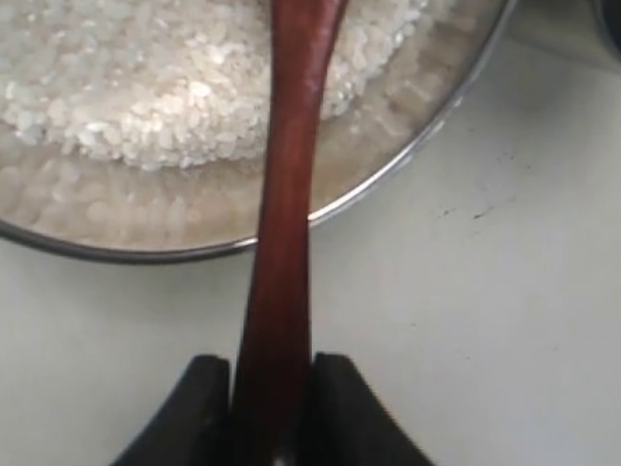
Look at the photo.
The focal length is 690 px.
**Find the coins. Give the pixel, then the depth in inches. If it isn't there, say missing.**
missing

**Range to the reddish-brown wooden spoon at (287,237)? (Unit: inches) Roughly is fine. Reply in plain English. If it isn't there, say missing.**
Approximately 4 in.

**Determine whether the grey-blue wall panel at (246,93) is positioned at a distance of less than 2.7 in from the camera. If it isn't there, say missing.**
missing

**Of the two, the wide steel bowl at (376,125) and the point at (266,343), which one is farther back? Reply in plain English. If it isn't there, say missing.**
My answer is the wide steel bowl at (376,125).

**What's the z-distance of the point at (360,413) from the camera? (Unit: inches) Roughly is fine. Reply in plain English.**
I'd say 4 in.

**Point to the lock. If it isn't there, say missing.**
missing

**the depth at the point at (185,210)? (Unit: inches) Roughly is fine. Reply in plain English.**
6 in or so.

